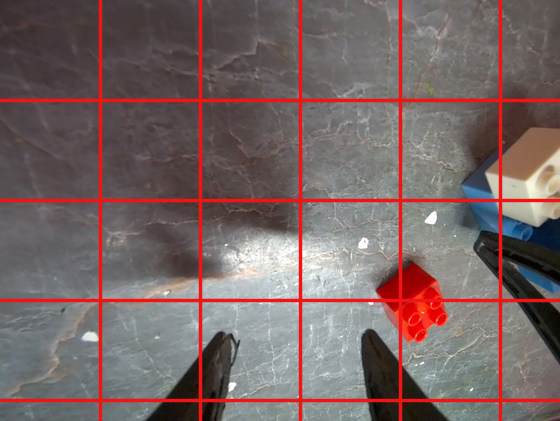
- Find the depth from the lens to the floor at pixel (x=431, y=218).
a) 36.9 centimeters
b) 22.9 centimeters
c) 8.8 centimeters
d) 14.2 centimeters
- d) 14.2 centimeters
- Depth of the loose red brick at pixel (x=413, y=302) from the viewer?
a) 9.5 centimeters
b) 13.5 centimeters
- b) 13.5 centimeters
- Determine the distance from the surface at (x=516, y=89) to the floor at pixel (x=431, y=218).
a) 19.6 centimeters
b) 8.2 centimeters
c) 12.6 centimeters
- b) 8.2 centimeters
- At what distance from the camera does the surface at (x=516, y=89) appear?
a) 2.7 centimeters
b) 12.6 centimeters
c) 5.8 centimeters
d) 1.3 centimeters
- b) 12.6 centimeters
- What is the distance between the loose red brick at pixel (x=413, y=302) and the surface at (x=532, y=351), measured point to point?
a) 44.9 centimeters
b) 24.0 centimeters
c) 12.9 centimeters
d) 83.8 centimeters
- b) 24.0 centimeters
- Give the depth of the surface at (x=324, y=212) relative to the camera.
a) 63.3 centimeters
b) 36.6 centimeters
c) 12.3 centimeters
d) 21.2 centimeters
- c) 12.3 centimeters
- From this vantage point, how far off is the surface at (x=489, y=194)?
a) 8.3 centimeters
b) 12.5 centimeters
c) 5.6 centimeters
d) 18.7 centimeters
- b) 12.5 centimeters
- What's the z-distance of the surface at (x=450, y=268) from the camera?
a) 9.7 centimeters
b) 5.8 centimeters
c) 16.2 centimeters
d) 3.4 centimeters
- c) 16.2 centimeters
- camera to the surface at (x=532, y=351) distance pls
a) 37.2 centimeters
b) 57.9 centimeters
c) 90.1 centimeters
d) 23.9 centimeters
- d) 23.9 centimeters
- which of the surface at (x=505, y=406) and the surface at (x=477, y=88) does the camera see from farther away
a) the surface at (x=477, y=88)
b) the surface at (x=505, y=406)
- b) the surface at (x=505, y=406)
